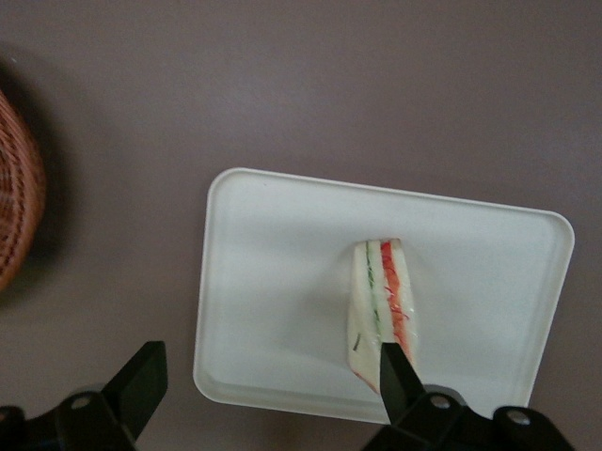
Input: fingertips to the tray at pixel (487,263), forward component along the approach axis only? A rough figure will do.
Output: 22 centimeters from the fingertips.
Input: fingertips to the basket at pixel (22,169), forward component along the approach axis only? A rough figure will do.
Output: 17 centimeters from the fingertips.
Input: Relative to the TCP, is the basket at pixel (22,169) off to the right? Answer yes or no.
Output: No
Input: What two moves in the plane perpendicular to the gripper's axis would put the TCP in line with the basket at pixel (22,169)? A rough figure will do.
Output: You'd move 23 centimeters to the left and 8 centimeters up.
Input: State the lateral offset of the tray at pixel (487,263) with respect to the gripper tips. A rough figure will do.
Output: Just about 21 centimeters to the right.
